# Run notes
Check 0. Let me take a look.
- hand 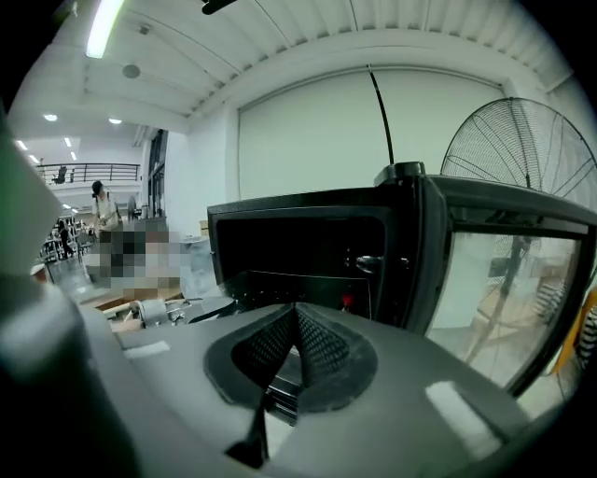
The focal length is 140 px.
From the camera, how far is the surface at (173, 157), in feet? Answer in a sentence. It's about 8.2 ft away.
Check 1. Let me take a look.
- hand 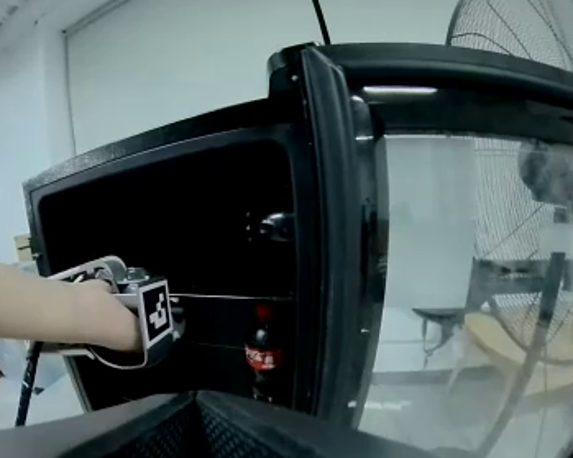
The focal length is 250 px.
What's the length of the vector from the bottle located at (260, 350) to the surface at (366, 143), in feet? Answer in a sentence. The distance is about 1.0 ft.
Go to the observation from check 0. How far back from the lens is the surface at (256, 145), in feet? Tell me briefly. 5.6 ft from the camera.
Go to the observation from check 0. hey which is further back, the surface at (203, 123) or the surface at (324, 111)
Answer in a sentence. The surface at (203, 123) sits farther back.
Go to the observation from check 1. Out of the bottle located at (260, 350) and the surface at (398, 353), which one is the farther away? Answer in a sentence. That's the surface at (398, 353).
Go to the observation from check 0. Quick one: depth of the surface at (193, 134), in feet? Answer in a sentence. I'd estimate 6.6 ft.
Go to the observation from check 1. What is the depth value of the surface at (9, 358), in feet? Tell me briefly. 2.7 ft or so.
